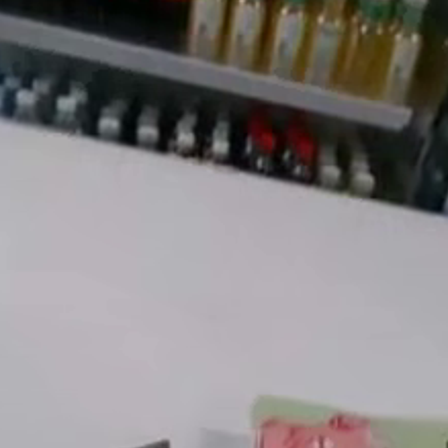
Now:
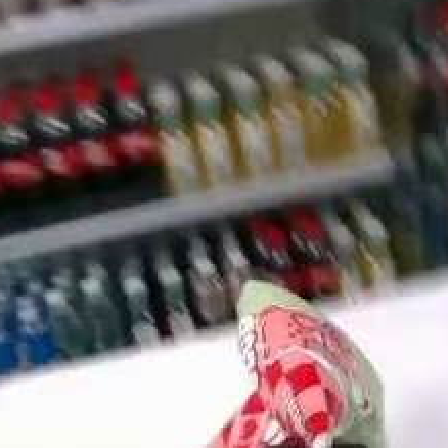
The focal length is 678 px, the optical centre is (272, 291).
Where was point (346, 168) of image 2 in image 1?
[363, 105]
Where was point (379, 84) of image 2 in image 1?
[430, 41]
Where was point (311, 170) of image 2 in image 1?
[329, 92]
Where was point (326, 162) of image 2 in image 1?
[346, 92]
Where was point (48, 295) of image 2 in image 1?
[21, 93]
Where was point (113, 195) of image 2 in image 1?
[125, 21]
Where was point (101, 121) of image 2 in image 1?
out of view
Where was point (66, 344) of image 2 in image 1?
hidden
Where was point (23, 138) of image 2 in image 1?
out of view
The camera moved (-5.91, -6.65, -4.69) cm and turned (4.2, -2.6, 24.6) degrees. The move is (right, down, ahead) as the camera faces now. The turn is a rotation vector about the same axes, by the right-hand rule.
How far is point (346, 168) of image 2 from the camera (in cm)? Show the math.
Match in image 1: (363, 105)
Lens distortion: small
Corrected for the turn = (363, 105) rotated by (-4.2, 2.6, -24.6) degrees = (317, 128)
Parallax in y = 128 − 168 = -40 px
Pixels from centre = 128 − 291 = -163 px
Depth = (focal length × move down − pixels from centre × move ahead) ÷ parallax = (678 × (-6.65) − (-163) × (-4.69)) ÷ (-40) = (-4508.7 − 764.47) ÷ (-40) = -5273.17 ÷ (-40) = 131.8 cm
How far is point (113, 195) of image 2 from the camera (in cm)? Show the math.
Match in image 1: (125, 21)
Lens distortion: small
Corrected for the turn = (125, 21) rotated by (-4.2, 2.6, -24.6) degrees = (74, 154)
Parallax in y = 154 − 195 = -41 px
Pixels from centre = 154 − 291 = -137 px
Depth = (focal length × move down − pixels from centre × move ahead) ÷ parallax = (678 × (-6.65) − (-137) × (-4.69)) ÷ (-41) = (-4508.7 − 642.53) ÷ (-41) = -5151.23 ÷ (-41) = 125.6 cm
